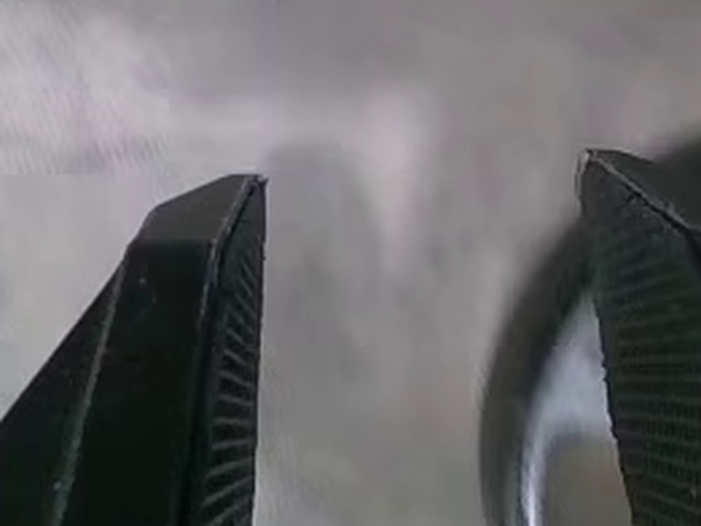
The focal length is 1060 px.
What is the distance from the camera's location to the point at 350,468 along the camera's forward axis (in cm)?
13.7

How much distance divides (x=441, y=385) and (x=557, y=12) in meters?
0.053

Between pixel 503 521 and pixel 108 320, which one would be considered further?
pixel 503 521

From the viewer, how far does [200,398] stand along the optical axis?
0.067 metres

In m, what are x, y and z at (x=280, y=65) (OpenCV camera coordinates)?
(-0.009, -0.024, 0.129)

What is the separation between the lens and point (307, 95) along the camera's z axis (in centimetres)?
13.1

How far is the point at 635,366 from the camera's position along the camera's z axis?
0.088 m

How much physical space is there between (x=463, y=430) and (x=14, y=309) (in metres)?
0.060

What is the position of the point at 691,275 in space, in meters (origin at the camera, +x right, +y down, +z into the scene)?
(0.024, 0.001, 0.075)

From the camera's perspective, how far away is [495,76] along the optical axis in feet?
0.460

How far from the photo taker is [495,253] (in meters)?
0.143

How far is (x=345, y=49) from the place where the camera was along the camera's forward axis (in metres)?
0.132

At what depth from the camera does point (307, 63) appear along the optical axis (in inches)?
5.12

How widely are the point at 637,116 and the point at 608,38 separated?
12mm

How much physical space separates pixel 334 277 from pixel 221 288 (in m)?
0.059

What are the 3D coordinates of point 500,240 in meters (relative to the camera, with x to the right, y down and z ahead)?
(0.020, -0.003, 0.143)

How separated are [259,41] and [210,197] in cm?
4.4

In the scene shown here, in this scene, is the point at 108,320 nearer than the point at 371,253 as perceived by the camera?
Yes

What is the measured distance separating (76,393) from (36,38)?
62 mm

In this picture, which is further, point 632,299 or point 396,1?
point 396,1

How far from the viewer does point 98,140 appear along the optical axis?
12.1 centimetres
